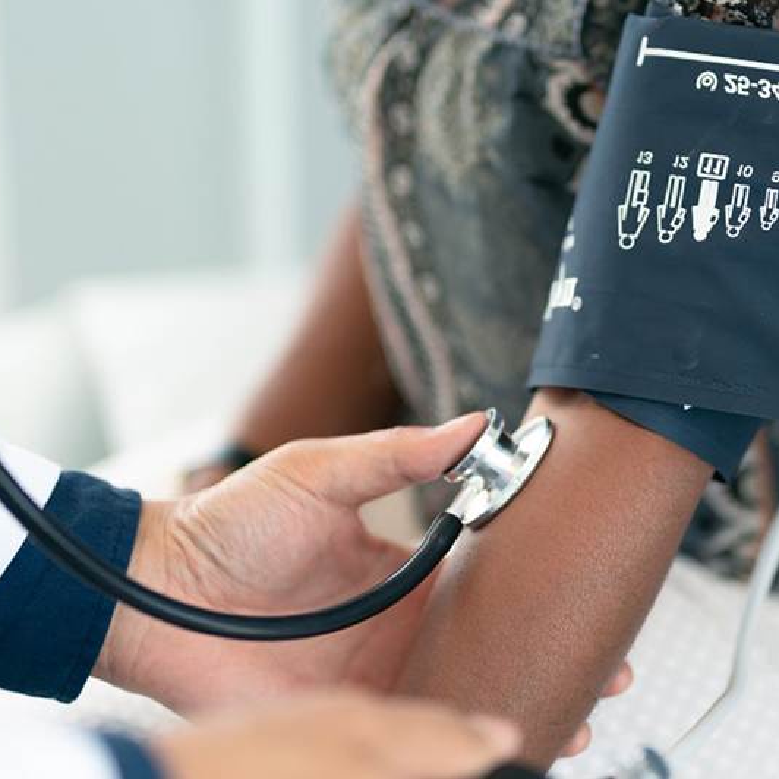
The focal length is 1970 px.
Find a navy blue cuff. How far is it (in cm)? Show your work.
Location: (50, 602)
Edge pixels: (0, 684), (114, 491)
Span in pixels = √((114 − 0)² + (684 − 491)²) = 224 px
Physical span ≈ 8.2 cm
Depth = focal length × physical span / span in pixels = 1970 × 8.2 / 224 = 72.1 cm
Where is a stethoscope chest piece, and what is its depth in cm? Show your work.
Location: (497, 467)
Edge pixels: (457, 516), (539, 418)
Span in pixels = √((539 − 457)² + (516 − 418)²) = 128 px
Physical span ≈ 4.5 cm
Depth = focal length × physical span / span in pixels = 1970 × 4.5 / 128 = 69.3 cm
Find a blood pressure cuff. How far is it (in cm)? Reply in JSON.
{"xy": [766, 229], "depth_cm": 64.8}
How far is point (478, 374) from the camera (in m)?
0.899
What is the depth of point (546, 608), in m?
0.671
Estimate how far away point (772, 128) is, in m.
0.650
